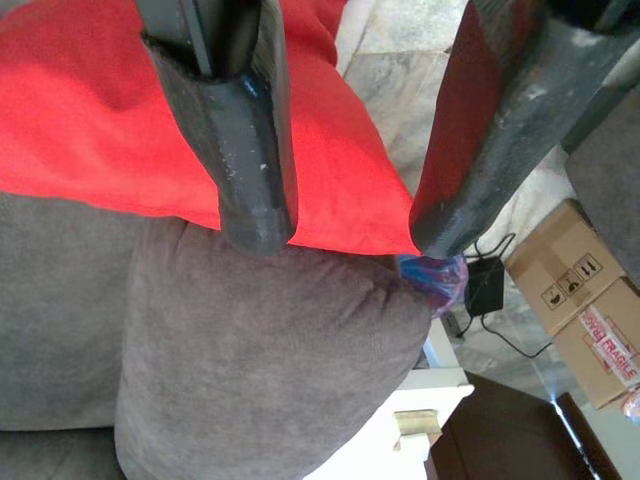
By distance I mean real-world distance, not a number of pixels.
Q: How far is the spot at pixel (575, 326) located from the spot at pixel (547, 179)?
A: Looks like 34.3 centimetres.
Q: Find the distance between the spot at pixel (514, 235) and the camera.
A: Depth: 102.8 centimetres.
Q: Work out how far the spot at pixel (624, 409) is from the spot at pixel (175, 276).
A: I get 93.3 centimetres.
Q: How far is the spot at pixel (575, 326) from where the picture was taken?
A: Close to 88.3 centimetres.
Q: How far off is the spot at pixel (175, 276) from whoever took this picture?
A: I'd estimate 30.2 centimetres.
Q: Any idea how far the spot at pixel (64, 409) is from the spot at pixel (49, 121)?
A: It's about 50.0 centimetres.
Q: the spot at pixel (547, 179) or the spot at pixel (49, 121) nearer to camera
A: Pretty sure it's the spot at pixel (49, 121).
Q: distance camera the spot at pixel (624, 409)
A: 79.5 centimetres or so.
